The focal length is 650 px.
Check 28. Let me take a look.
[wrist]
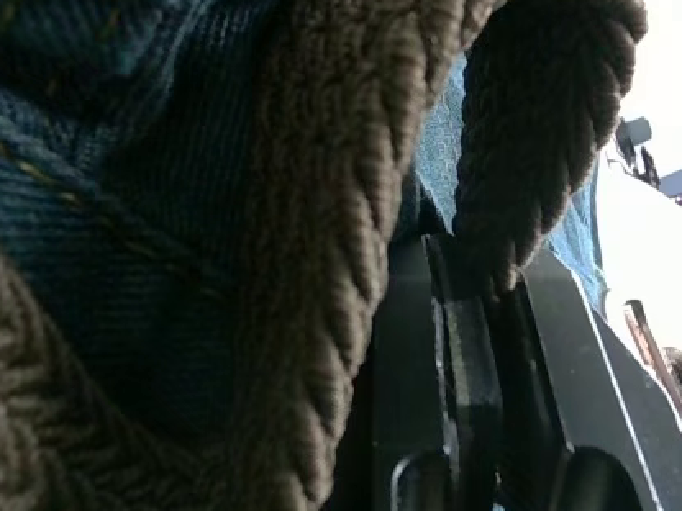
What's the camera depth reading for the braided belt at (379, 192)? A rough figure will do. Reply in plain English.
The braided belt at (379, 192) sits about 0.06m away.
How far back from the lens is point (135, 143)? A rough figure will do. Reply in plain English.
It's 0.07m away.
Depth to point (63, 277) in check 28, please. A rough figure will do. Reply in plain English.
Its depth is about 0.07m.
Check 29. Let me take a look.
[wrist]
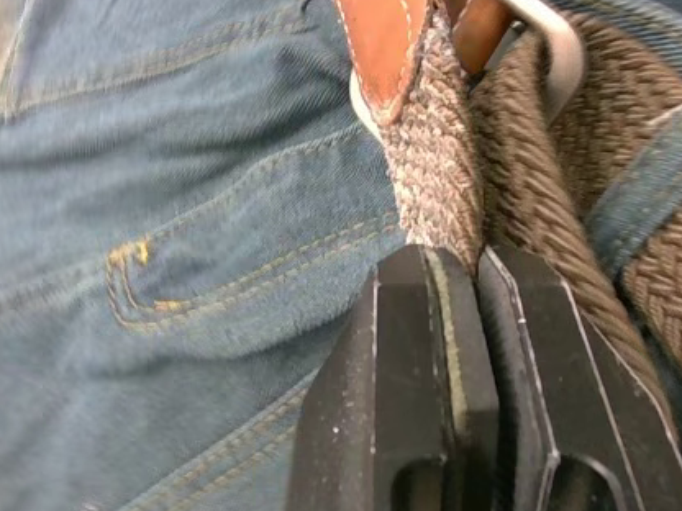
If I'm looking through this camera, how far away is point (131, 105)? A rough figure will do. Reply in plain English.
Depth: 0.24m.
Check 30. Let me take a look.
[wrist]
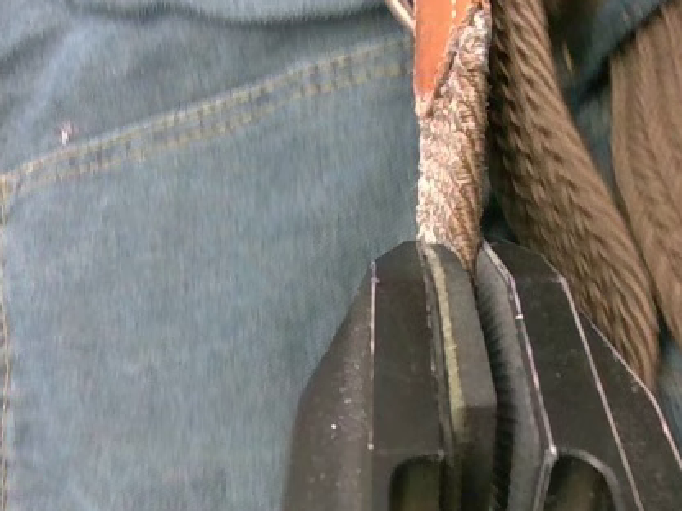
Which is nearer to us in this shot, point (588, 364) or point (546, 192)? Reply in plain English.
Looks like point (588, 364).
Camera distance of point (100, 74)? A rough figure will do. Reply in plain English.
Roughly 0.20m.
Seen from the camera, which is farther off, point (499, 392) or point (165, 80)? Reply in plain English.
My answer is point (165, 80).
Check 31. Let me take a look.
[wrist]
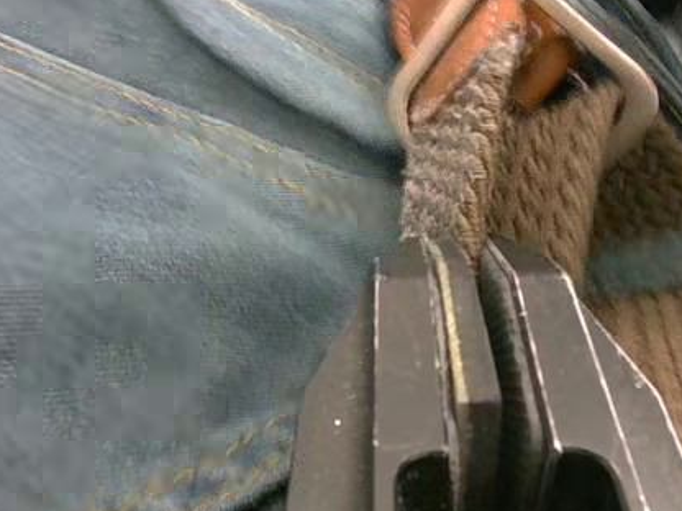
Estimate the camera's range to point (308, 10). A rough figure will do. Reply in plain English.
That's 0.17m.
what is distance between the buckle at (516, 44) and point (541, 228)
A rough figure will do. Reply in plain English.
About 0.03m, straight-line.
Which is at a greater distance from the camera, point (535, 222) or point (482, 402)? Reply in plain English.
It's point (535, 222).
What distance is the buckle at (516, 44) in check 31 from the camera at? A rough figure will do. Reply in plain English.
0.10m, roughly.
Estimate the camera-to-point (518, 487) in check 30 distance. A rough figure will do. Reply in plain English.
About 0.06m.
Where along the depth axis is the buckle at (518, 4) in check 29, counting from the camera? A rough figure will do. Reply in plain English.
Roughly 0.11m.
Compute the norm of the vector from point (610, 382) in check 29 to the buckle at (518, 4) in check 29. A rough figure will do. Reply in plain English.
Approximately 0.07m.
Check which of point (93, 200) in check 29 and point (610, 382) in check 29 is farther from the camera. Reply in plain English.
Point (93, 200) in check 29 is farther.
